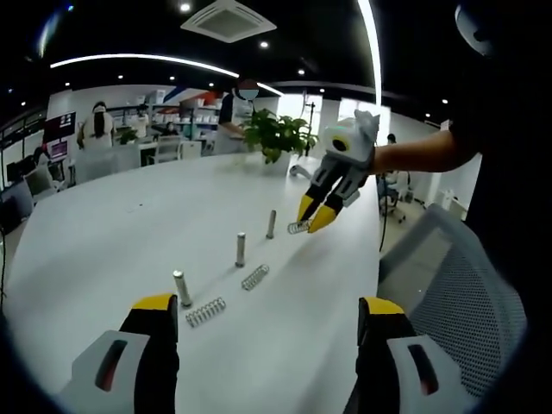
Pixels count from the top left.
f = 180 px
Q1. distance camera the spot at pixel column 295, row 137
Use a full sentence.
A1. From where the picture was taken, the spot at pixel column 295, row 137 is about 82.9 cm away.

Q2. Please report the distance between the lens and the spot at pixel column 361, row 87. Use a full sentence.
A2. From where the picture was taken, the spot at pixel column 361, row 87 is about 366.9 cm away.

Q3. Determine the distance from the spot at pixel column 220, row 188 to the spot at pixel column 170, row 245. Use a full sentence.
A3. A string stretched from the spot at pixel column 220, row 188 to the spot at pixel column 170, row 245 would measure 35.2 cm.

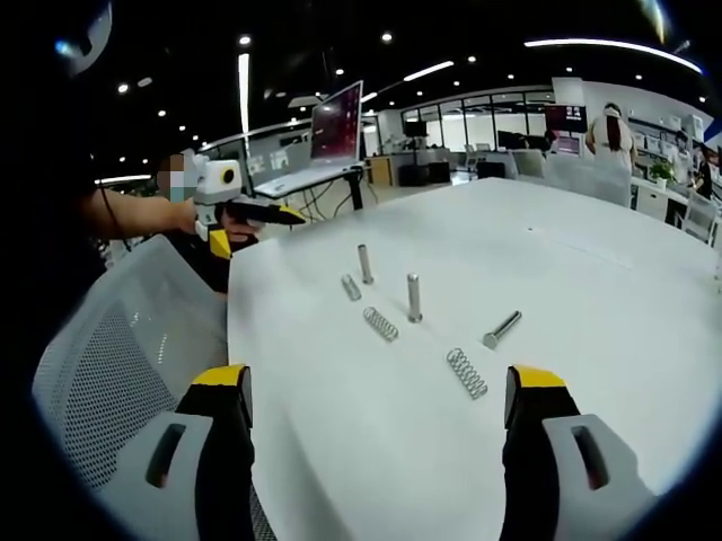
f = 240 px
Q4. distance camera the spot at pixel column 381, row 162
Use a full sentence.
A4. From where the picture was taken, the spot at pixel column 381, row 162 is about 522.0 cm away.

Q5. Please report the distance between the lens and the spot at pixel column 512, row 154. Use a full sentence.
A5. From where the picture was taken, the spot at pixel column 512, row 154 is about 206.4 cm away.

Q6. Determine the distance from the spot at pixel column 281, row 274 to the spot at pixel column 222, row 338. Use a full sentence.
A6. A string stretched from the spot at pixel column 281, row 274 to the spot at pixel column 222, row 338 would measure 17.5 cm.

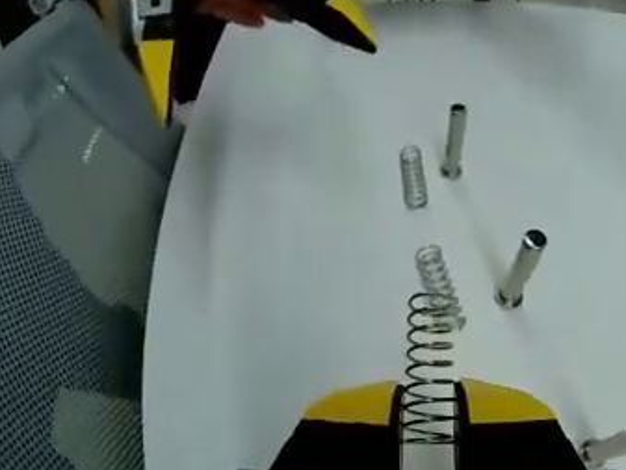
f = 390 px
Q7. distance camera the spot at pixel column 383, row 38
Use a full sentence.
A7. From where the picture was taken, the spot at pixel column 383, row 38 is about 45.4 cm away.

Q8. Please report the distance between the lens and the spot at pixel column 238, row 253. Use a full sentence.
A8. From where the picture was taken, the spot at pixel column 238, row 253 is about 26.2 cm away.

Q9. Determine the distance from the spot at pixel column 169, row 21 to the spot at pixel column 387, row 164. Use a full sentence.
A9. A string stretched from the spot at pixel column 169, row 21 to the spot at pixel column 387, row 164 would measure 18.9 cm.

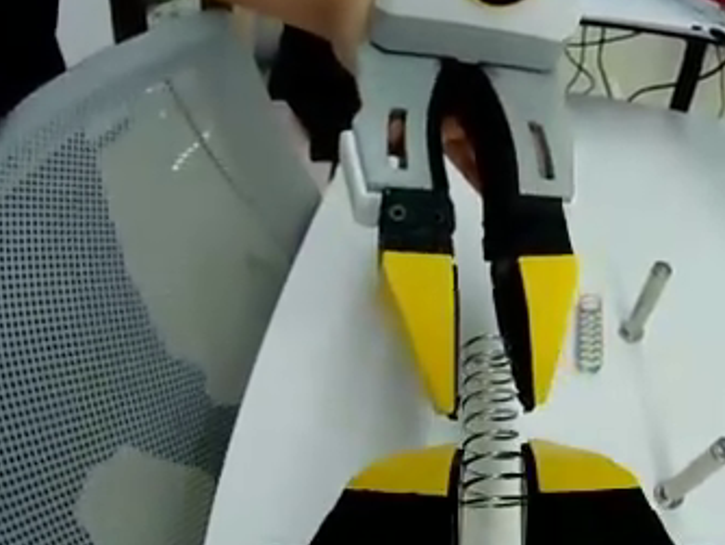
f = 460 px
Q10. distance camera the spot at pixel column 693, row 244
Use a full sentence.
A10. From where the picture was taken, the spot at pixel column 693, row 244 is about 30.8 cm away.

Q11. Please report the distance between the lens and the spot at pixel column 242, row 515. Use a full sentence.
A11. From where the picture was taken, the spot at pixel column 242, row 515 is about 19.8 cm away.

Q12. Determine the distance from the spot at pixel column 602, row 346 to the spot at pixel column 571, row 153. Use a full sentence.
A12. A string stretched from the spot at pixel column 602, row 346 to the spot at pixel column 571, row 153 would measure 14.3 cm.

